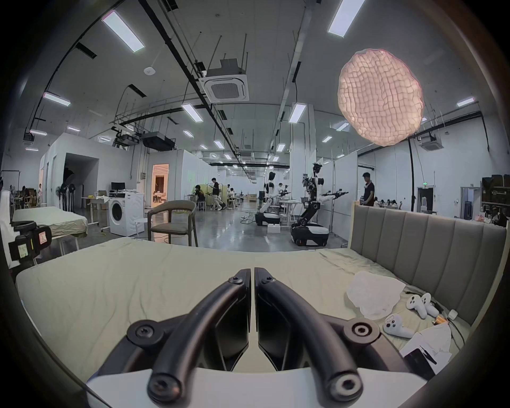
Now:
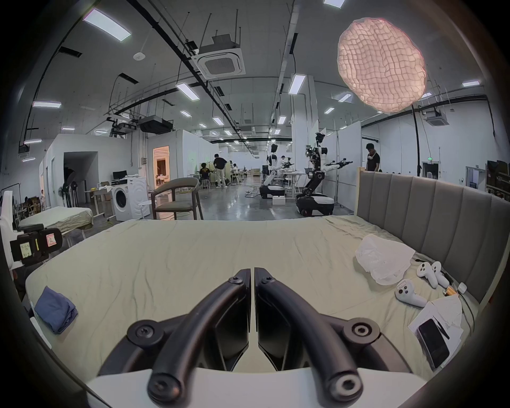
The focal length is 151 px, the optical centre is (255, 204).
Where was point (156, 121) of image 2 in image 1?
[159, 138]
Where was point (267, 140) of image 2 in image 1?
[265, 166]
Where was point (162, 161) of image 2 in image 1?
[161, 178]
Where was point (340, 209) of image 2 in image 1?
[334, 238]
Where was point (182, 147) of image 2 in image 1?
[182, 166]
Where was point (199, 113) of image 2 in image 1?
[201, 135]
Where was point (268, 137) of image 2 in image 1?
[266, 164]
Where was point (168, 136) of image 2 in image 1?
[169, 154]
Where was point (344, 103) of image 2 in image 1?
[341, 132]
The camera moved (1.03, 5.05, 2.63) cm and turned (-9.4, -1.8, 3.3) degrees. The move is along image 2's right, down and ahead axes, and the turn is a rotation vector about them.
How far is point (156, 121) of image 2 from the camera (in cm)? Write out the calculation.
In image 1: (159, 138)
Lens distortion: too large to triangulate
Depth ~ 510.7 cm
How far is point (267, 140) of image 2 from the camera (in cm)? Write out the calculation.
In image 1: (265, 166)
Lens distortion: small
Corrected for the turn = (265, 166) rotated by (9.4, 1.8, -3.3) degrees = (267, 137)
Shift in y = 137 - 140 = -3 px, too small to triangulate
Depth ~ 770.9 cm
